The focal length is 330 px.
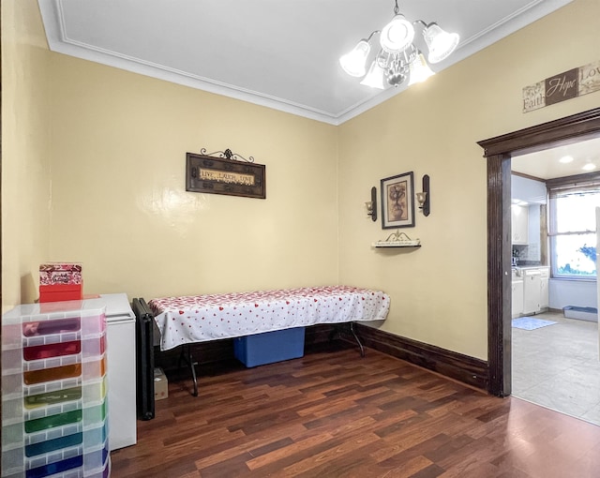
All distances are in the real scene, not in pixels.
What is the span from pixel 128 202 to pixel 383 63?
97.5 inches

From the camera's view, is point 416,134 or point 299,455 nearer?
point 299,455

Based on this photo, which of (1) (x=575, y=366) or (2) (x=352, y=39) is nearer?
(2) (x=352, y=39)

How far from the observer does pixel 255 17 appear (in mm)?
2516

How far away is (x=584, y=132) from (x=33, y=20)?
3.72 metres

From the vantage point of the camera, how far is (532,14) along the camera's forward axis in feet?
7.97

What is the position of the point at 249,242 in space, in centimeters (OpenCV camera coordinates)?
(-57, 4, 375)

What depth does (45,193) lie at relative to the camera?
8.44 ft

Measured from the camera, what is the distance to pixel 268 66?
320 cm

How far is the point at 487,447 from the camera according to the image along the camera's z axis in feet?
6.40

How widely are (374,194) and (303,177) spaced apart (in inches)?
36.1

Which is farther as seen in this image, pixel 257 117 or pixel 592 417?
pixel 257 117

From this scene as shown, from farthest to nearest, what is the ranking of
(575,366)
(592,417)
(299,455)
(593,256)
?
(593,256) > (575,366) > (592,417) > (299,455)

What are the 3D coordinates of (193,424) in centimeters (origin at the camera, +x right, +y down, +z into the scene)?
(-72, 125, 223)

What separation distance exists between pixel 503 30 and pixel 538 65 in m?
0.43

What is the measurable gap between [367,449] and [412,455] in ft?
0.81

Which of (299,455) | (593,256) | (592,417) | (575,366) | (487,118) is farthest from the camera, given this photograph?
(593,256)

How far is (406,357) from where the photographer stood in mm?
3410

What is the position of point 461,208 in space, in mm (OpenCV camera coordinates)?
(1442, -272, 2949)

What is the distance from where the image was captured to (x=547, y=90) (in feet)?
7.82

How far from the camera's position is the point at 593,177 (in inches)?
233

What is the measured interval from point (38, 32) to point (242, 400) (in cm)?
309

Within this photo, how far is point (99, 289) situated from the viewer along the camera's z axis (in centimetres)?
294
